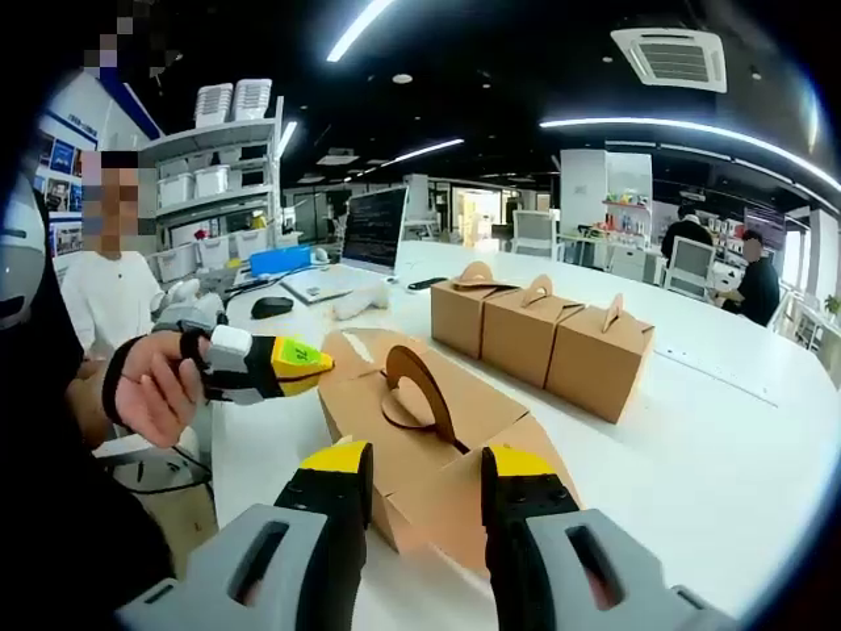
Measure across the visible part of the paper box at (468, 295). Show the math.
Actual span ≈ 12.6 cm
Edge pixels: (444, 343), (484, 265)
Apparent span = √((484 - 444)² + (343 - 265)²) = 88 px
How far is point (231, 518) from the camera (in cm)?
12.8
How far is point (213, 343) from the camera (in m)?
0.157
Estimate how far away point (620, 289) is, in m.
0.676
